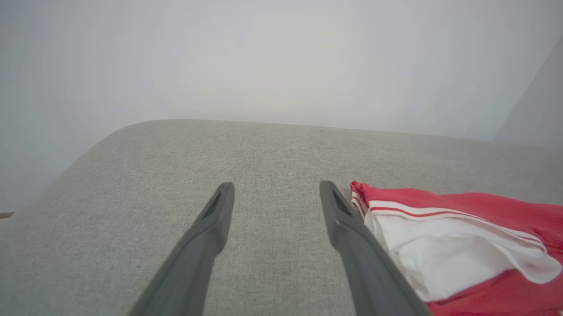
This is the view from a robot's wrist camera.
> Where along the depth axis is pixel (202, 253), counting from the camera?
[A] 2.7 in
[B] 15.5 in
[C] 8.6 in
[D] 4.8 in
[A]
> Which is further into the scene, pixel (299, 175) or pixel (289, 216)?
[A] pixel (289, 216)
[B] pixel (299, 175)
[B]
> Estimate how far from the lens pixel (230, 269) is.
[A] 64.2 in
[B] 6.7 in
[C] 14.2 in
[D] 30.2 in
[B]
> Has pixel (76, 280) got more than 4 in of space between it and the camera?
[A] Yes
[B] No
[A]
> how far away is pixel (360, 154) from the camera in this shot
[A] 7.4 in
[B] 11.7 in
[B]
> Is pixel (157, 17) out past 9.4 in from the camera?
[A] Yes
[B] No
[A]
